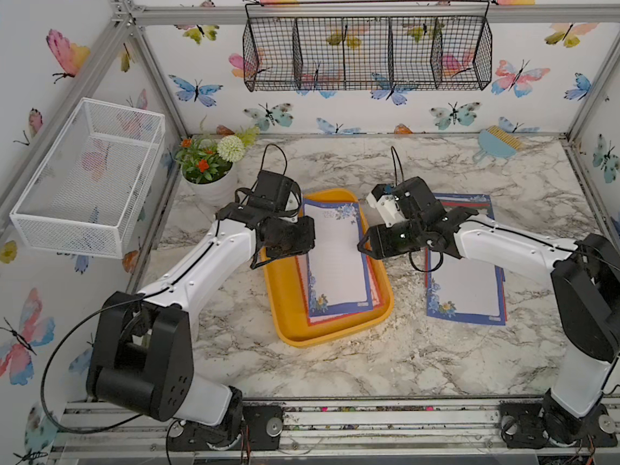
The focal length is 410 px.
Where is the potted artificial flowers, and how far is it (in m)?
(208, 166), 0.964 m
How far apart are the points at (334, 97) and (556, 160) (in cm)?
66.6
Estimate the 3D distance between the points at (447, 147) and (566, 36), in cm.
41.4
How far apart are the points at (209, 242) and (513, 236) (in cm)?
42.5
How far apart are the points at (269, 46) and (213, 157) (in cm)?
30.2
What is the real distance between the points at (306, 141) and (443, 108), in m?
0.423
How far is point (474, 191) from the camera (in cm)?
110.8
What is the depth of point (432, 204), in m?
0.725
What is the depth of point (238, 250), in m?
0.572
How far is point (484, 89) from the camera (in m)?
0.961
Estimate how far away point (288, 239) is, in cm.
74.3
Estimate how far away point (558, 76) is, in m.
1.116
